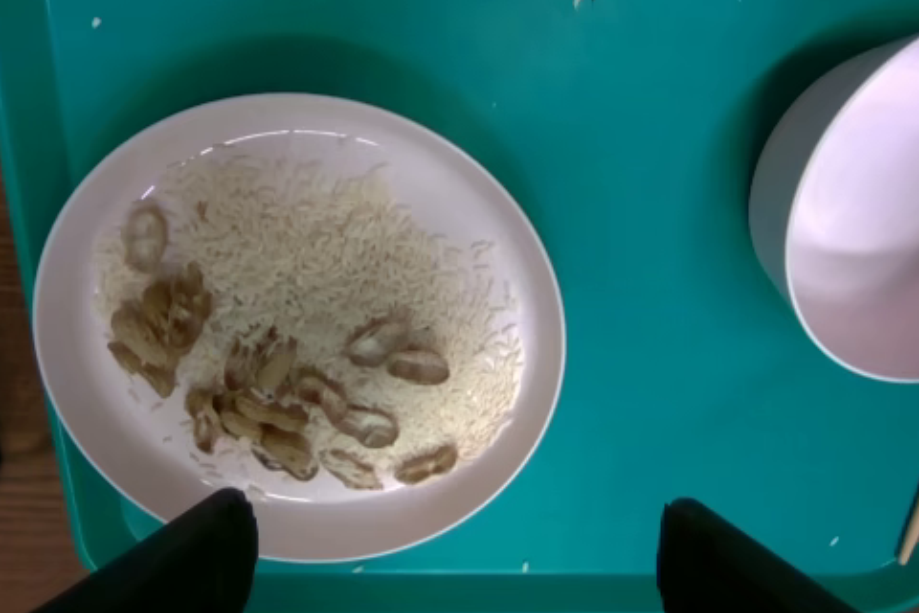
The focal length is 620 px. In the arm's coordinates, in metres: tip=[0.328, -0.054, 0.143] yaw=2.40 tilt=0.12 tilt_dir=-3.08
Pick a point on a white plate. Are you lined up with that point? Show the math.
White plate: pixel (324, 523)
Going straight down, the gripper lands at: (425, 256)
Error right in the picture ~ -0.043 m
Error up in the picture ~ -0.118 m
Picture right, in the arm's axes = (cos(yaw), sin(yaw)) = (cos(2.40), sin(2.40)) = (-0.737, 0.675)
Picture up, in the arm's axes = (-sin(yaw), cos(yaw)) = (-0.675, -0.737)
Move = error right * picture right + error up * picture up = -0.043 * (-0.737, 0.675) + (-0.118) * (-0.675, -0.737) = (0.111, 0.058) m
Goal = tip + move = (0.328, -0.054) + (0.111, 0.058) = (0.439, 0.004) m
Length of the move = sqrt(0.111**2 + 0.058**2) = 0.125 m
Lined up (within 0.02 m)? 0.125 >= 0.02, so no
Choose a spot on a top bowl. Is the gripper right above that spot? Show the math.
Top bowl: pixel (910, 186)
Going straight down, the gripper lands at: (425, 256)
Error right in the picture ~ 0.184 m
Error up in the picture ~ 0.025 m
Picture right, in the arm's axes = (cos(yaw), sin(yaw)) = (cos(2.40), sin(2.40)) = (-0.737, 0.675)
Picture up, in the arm's axes = (-sin(yaw), cos(yaw)) = (-0.675, -0.737)
Move = error right * picture right + error up * picture up = 0.184 * (-0.737, 0.675) + 0.025 * (-0.675, -0.737) = (-0.152, 0.106) m
Goal = tip + move = (0.328, -0.054) + (-0.152, 0.106) = (0.176, 0.052) m
Length of the move = sqrt((-0.152)**2 + 0.106**2) = 0.185 m
Lined up (within 0.02 m)? 0.185 >= 0.02, so no
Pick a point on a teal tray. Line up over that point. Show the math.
Teal tray: pixel (613, 100)
Going straight down, the gripper lands at: (425, 256)
Error right in the picture ~ 0.066 m
Error up in the picture ~ 0.054 m
Picture right, in the arm's axes = (cos(yaw), sin(yaw)) = (cos(2.40), sin(2.40)) = (-0.737, 0.675)
Picture up, in the arm's axes = (-sin(yaw), cos(yaw)) = (-0.675, -0.737)
Move = error right * picture right + error up * picture up = 0.066 * (-0.737, 0.675) + 0.054 * (-0.675, -0.737) = (-0.085, 0.005) m
Goal = tip + move = (0.328, -0.054) + (-0.085, 0.005) = (0.243, -0.049) m
Length of the move = sqrt((-0.085)**2 + 0.005**2) = 0.085 m
Lined up already (within 0.02 m)? 0.085 >= 0.02, so no
